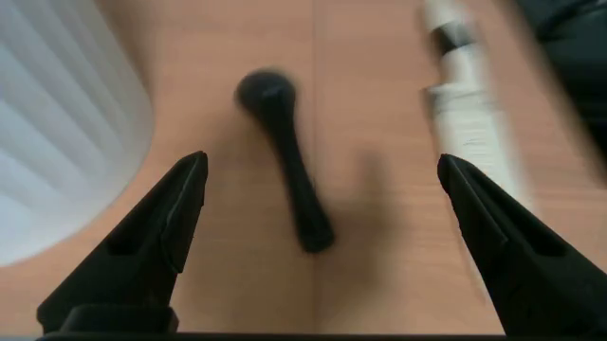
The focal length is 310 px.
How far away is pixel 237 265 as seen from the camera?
17.0 cm

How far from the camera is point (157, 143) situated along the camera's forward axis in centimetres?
21.0

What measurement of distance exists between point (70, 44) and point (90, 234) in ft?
0.332

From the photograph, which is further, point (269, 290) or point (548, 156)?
point (548, 156)

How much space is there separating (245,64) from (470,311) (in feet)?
0.772

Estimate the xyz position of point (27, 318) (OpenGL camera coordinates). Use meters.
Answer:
(-0.136, -0.074, -0.152)

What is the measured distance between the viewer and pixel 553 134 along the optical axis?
23.9cm

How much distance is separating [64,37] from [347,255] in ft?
0.575

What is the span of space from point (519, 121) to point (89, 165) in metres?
0.301

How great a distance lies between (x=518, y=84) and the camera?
0.878ft

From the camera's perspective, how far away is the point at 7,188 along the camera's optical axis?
13.4cm

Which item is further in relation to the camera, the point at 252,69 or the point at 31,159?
the point at 252,69

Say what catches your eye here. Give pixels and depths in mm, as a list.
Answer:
- black spoon [286,157]: 202 mm
- white ribbed holder [56,142]: 146 mm
- white knife [469,103]: 239 mm

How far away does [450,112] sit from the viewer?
0.226 metres

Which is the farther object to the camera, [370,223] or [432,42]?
[432,42]

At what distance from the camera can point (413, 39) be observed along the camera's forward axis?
291mm

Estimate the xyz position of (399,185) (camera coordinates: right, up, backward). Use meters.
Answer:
(0.064, -0.010, -0.202)

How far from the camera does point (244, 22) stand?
0.291m
